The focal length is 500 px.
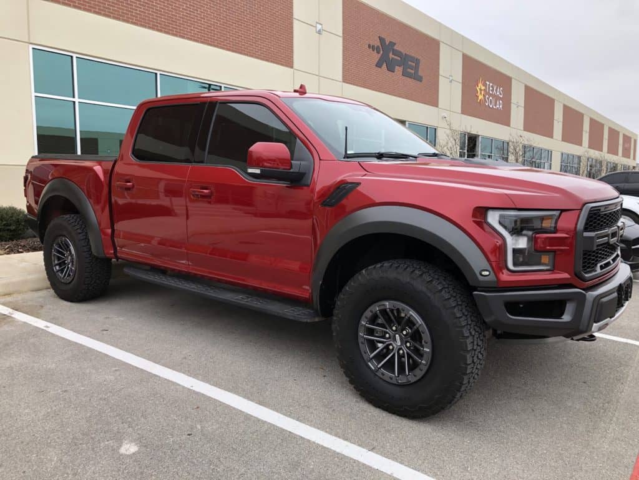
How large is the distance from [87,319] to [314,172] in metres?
2.84

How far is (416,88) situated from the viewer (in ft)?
70.2

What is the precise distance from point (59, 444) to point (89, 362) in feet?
3.74

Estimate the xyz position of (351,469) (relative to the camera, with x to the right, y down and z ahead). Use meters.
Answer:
(0.16, 1.13, 2.44)

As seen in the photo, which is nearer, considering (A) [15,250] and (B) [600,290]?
(B) [600,290]

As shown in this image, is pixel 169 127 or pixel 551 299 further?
pixel 169 127

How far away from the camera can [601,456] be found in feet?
8.43

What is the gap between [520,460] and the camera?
254 cm

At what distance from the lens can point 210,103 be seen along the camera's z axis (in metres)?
4.14

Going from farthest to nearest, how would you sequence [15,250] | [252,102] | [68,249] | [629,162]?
[629,162] > [15,250] > [68,249] > [252,102]

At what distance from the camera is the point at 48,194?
205 inches

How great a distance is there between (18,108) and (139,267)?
6.40 m

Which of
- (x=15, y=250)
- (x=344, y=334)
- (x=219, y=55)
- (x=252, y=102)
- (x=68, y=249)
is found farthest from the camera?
(x=219, y=55)

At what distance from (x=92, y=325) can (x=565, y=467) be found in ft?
12.7

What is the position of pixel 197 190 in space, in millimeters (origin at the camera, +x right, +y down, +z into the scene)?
(-961, -386, 3912)

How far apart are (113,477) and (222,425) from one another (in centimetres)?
64

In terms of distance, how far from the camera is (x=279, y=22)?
1439 cm

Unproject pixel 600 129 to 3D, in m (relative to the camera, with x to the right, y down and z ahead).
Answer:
(29.95, -11.80, 52.91)

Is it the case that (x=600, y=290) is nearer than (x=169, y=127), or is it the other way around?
(x=600, y=290)

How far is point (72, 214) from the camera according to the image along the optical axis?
529cm

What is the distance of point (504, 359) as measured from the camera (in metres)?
3.89

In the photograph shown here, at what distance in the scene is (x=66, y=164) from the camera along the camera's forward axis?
508 cm

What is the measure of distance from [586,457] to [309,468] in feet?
4.69
